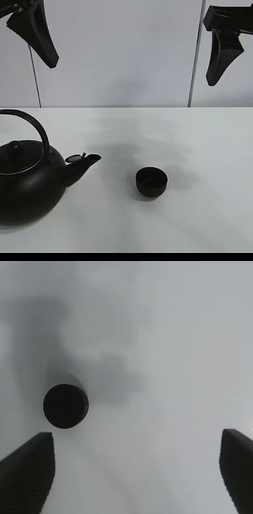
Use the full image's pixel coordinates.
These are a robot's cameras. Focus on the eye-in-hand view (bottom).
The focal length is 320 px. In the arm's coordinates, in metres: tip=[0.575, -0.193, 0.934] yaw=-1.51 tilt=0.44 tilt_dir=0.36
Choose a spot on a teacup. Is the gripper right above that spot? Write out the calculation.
Teacup: pixel (66, 406)
Spot straight below the gripper: (162, 423)
Error right in the image ≈ -0.099 m
Error up in the image ≈ 0.019 m
Image right, in the arm's axes = (cos(yaw), sin(yaw)) = (cos(-1.51), sin(-1.51)) = (0.061, -0.998)
Image up, in the arm's axes = (-sin(yaw), cos(yaw)) = (0.998, 0.061)
Move = error right × image right + error up × image up = -0.099 × (0.061, -0.998) + 0.019 × (0.998, 0.061) = (0.013, 0.100) m
Target = tip + move = (0.575, -0.193) + (0.013, 0.100) = (0.588, -0.093) m
Length of the move = √(0.013² + 0.100²) = 0.101 m
Lined up (within 0.02 m)? 0.101 ≥ 0.02, so no
